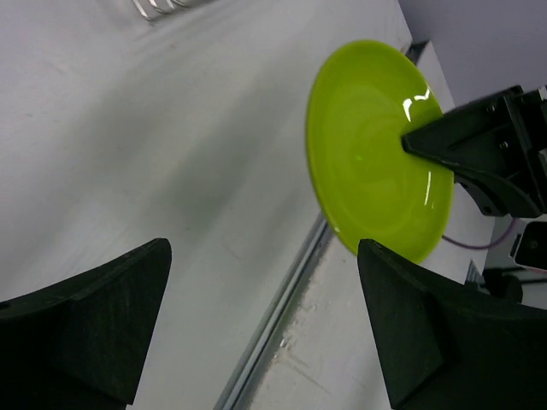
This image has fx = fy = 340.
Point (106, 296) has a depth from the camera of 9.4 cm.
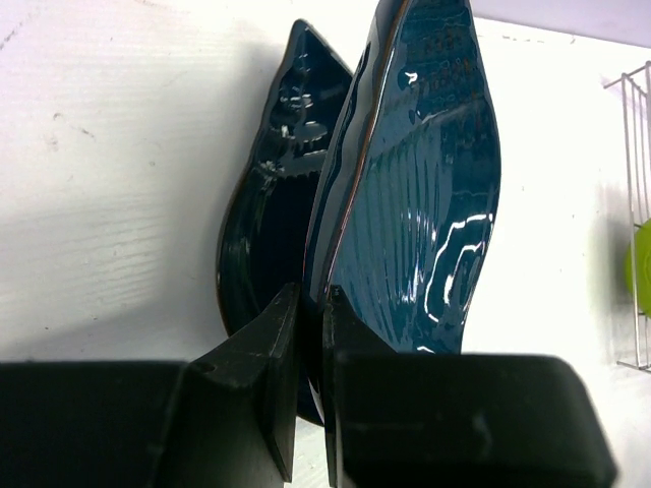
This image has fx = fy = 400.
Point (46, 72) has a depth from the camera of 15.9 cm.
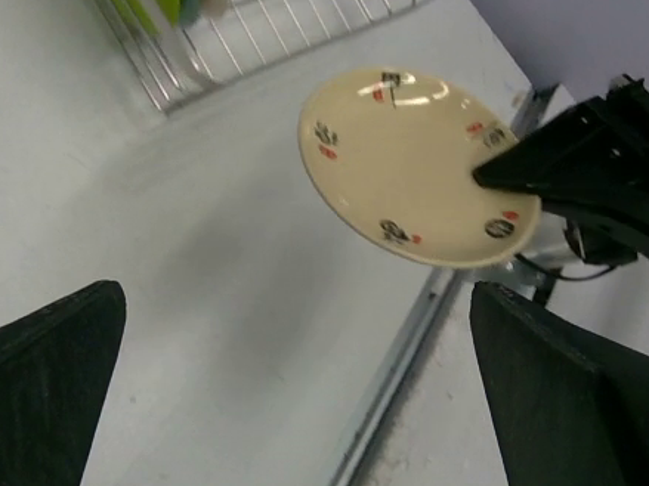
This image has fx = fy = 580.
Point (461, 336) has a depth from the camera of 60.0 cm.
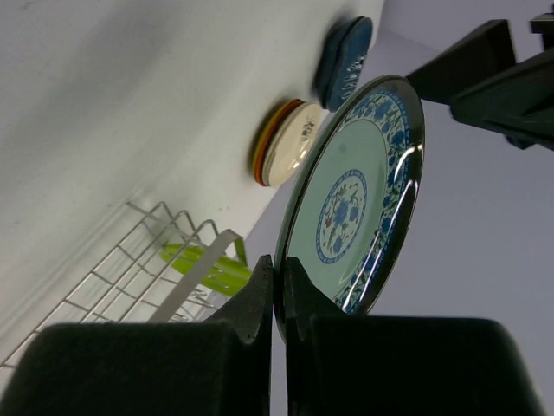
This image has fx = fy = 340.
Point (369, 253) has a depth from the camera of 22.8 cm.
